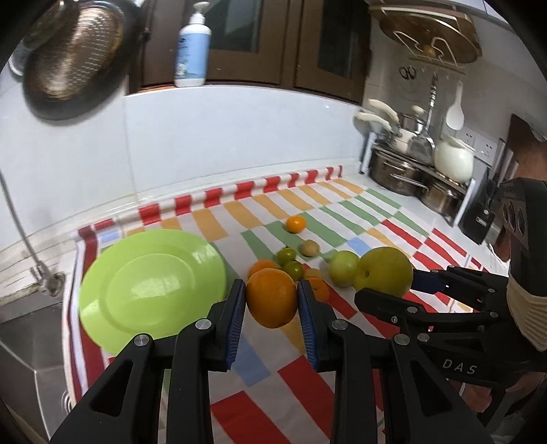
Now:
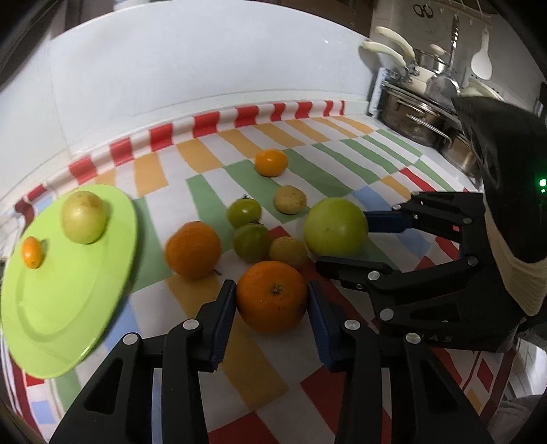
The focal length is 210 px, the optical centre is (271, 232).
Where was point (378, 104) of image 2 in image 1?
[369, 163]
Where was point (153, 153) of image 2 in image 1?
[206, 209]
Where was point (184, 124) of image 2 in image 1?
[230, 189]
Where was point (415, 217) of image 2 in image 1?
moved
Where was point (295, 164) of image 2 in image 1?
[309, 223]
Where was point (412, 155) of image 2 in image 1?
[393, 208]
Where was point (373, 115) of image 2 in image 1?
[364, 173]
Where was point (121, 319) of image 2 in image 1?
hidden
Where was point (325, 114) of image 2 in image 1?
[327, 178]
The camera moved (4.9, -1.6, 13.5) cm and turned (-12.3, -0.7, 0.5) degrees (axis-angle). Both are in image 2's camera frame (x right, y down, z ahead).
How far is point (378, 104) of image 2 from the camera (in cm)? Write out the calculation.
Match in image 1: (369, 163)
Lens distortion: too large to triangulate
Estimated depth: about 47.4 cm
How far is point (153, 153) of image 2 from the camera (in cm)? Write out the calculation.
Match in image 1: (206, 209)
Lens distortion: too large to triangulate
Estimated depth: about 26.6 cm
